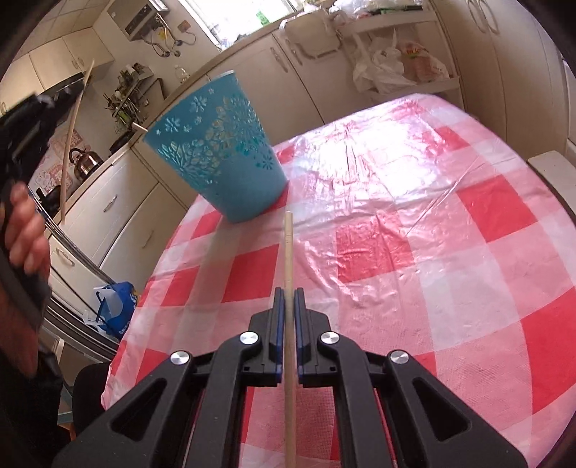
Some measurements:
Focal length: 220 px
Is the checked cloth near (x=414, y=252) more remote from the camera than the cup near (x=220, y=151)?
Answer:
nope
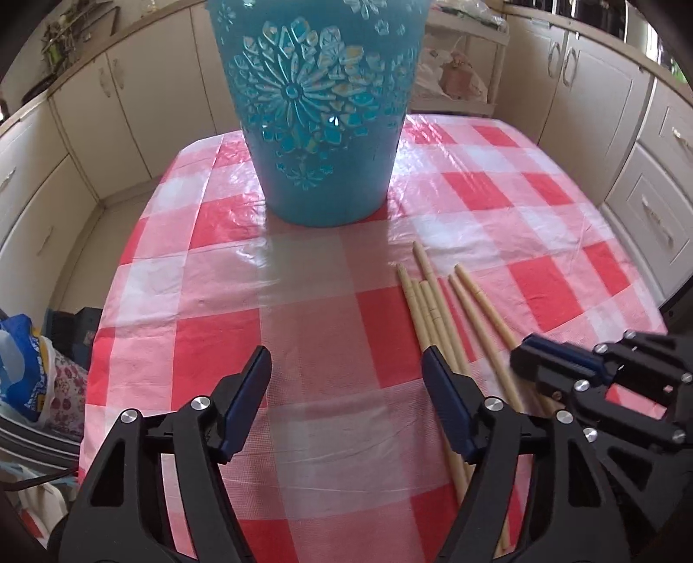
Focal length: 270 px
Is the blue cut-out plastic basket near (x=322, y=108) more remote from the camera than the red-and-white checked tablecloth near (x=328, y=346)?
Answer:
nope
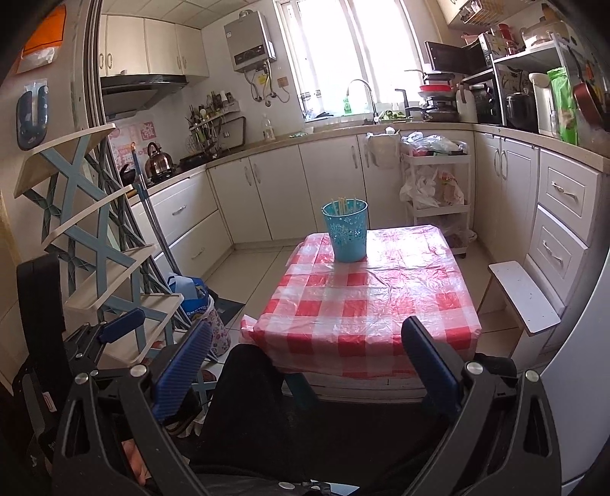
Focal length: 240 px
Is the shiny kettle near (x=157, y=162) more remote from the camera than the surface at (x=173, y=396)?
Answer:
yep
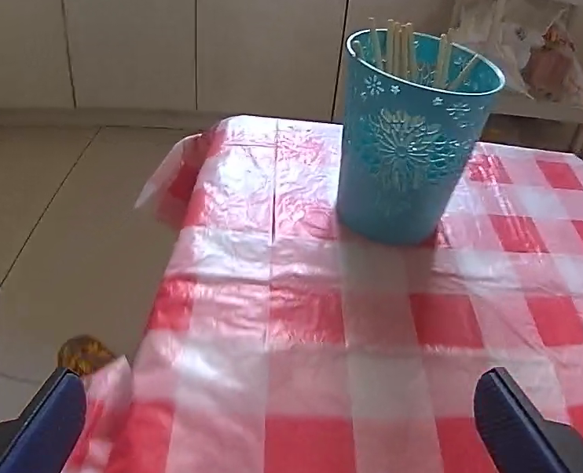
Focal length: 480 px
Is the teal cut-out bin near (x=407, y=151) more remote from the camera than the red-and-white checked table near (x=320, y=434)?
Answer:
yep
